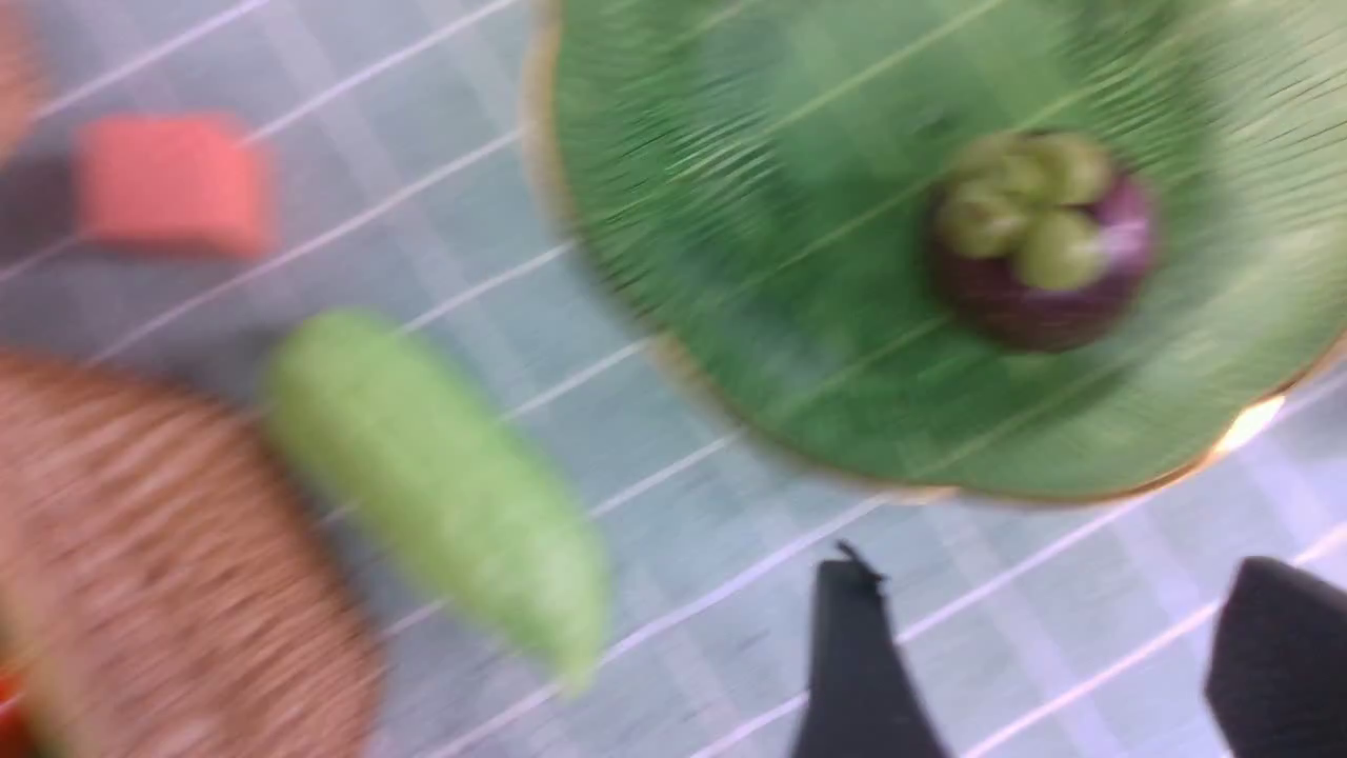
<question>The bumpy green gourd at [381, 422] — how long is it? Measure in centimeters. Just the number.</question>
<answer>12.5</answer>
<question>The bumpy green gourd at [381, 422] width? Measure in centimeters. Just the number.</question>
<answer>4.9</answer>
